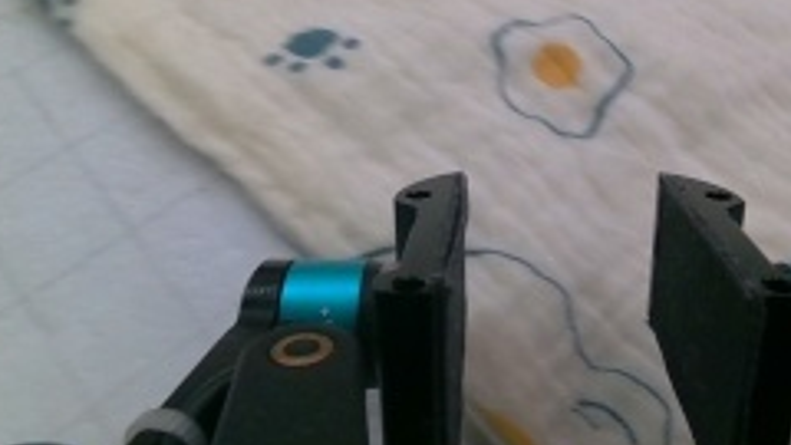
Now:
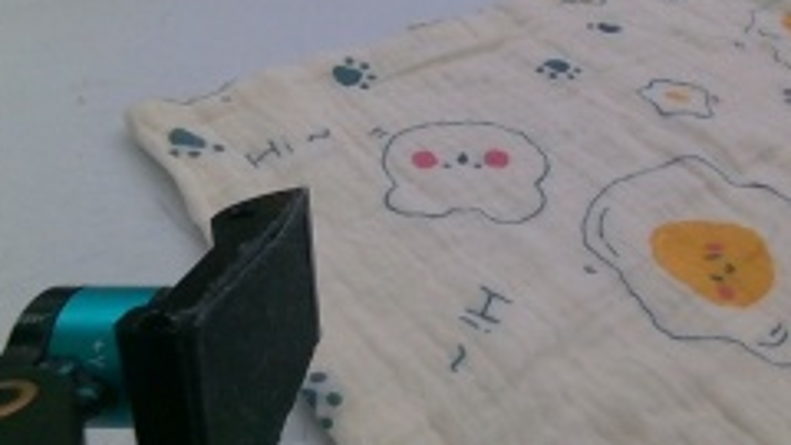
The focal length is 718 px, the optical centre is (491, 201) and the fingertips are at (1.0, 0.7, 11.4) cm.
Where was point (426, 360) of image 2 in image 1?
out of view
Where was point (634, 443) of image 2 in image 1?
[414, 5]
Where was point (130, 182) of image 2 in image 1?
out of view
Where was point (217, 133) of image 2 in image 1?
out of view
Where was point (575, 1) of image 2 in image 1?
out of view
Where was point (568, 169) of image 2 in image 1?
out of view
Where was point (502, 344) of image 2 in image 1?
out of view
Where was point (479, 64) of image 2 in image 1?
out of view
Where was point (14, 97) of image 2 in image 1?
out of view
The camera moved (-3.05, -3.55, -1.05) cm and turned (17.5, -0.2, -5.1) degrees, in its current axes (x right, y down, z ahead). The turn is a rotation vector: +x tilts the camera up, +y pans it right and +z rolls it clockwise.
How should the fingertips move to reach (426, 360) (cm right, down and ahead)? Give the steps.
Match in image 1: out of view, so can't triangulate
Depth by eye ≈ 17.5 cm
Right of the camera = (x − centre x) × depth ÷ focal length = (426 − 491) × 17.5 ÷ 718 = -1.6 cm
Down from the camera = (y − centre y) × depth ÷ focal length = (360 − 201) × 17.5 ÷ 718 = 3.9 cm
From the fingertips = (right, down, depth) − fingertips = (-1.6, 3.9, 17.5) − (1.0, 0.7, 11.4) = (-2.6, 3.2, 6.1) cm
Would closing now pinch that exact spot? no
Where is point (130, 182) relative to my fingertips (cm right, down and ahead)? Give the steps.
Match in image 1: out of view, so can't triangulate
Depth by eye ≈ 20.8 cm
Right of the camera ≈ -10.6 cm
Down from the camera ≈ -0.5 cm
From the fingertips = (right, down, depth) − fingertips = (-10.6, -0.5, 20.8) − (1.0, 0.7, 11.4) = (-11.6, -1.2, 9.4) cm
Would closing now pinch that exact spot? no
